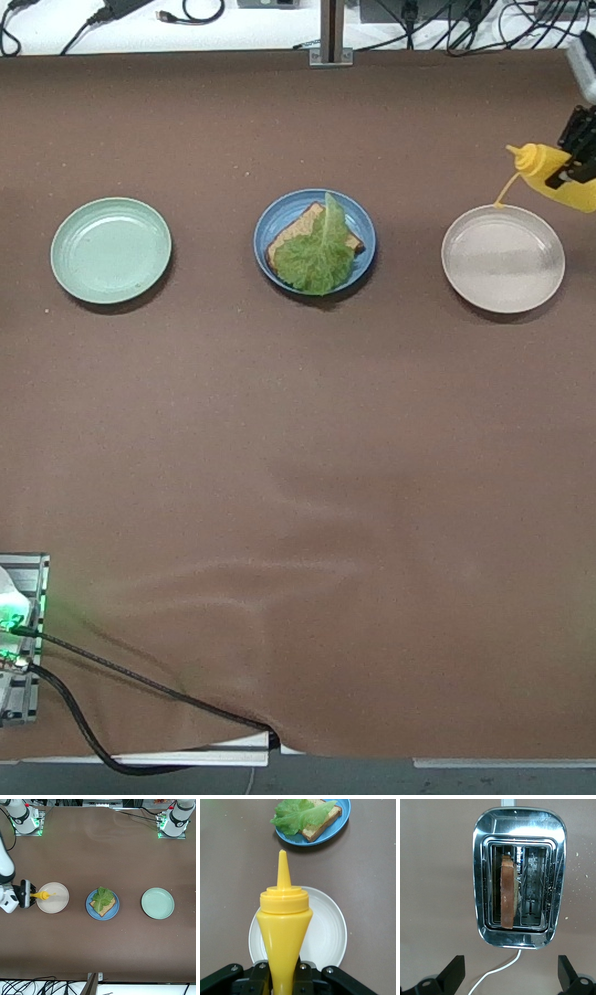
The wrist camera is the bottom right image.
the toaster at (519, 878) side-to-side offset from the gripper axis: 0.007 m right
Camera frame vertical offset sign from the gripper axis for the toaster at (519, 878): Up
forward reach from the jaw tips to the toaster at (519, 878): 0.106 m
